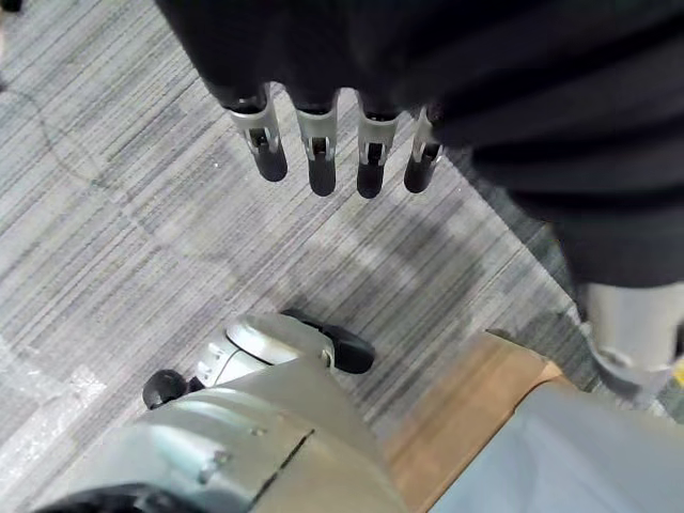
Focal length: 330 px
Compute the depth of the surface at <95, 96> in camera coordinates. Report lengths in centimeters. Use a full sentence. In camera coordinates, the surface at <95, 96> has a depth of 55.0cm.
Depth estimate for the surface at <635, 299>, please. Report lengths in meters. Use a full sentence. The z-distance from the camera to the surface at <635, 299> is 0.096m.
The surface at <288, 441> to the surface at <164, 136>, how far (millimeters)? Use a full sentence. The distance separating the surface at <288, 441> and the surface at <164, 136> is roughly 602mm.
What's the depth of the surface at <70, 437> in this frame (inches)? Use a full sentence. Measured from the camera, the surface at <70, 437> is 21.9in away.
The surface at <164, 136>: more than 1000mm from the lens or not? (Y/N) N
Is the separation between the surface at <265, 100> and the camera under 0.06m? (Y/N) N
